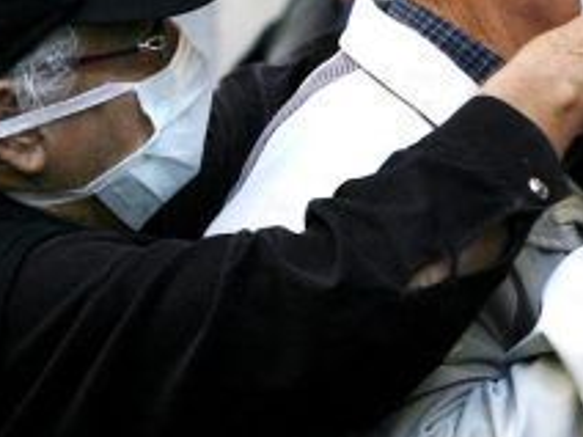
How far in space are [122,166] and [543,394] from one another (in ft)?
1.66

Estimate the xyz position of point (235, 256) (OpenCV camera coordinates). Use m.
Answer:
(-0.05, 0.03, 3.35)

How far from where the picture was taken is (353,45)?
3.78 m

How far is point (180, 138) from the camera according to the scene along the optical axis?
3.68m

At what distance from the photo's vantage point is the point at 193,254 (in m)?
3.38

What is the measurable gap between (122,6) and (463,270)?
457 mm

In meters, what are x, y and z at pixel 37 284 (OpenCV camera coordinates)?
(-0.21, 0.05, 3.42)

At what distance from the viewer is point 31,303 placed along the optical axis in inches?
135

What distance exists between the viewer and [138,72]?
12.1 ft

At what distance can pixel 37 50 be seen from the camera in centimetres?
359

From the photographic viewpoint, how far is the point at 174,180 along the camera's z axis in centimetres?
371

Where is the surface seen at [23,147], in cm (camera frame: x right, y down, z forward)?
(-23, -6, 359)

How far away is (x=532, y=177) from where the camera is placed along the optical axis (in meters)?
3.38

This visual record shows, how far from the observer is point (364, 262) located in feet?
10.8
